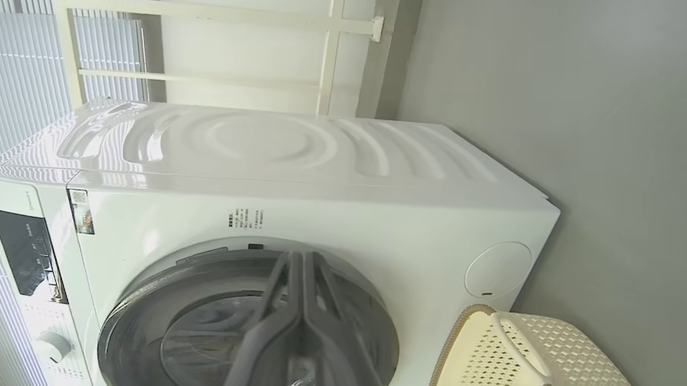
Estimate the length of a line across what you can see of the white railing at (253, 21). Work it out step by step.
Physical size ≈ 94.4 cm
Edges: (56, 21), (383, 21)
Size in pixels = 383 − 56 = 327 px
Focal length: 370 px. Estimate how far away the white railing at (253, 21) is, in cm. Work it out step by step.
Depth = focal length × physical size / size in pixels = 370 × 94.4 / 327 = 106.8 cm
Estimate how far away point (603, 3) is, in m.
0.489
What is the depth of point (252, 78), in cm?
123.3
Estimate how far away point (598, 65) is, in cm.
49.6
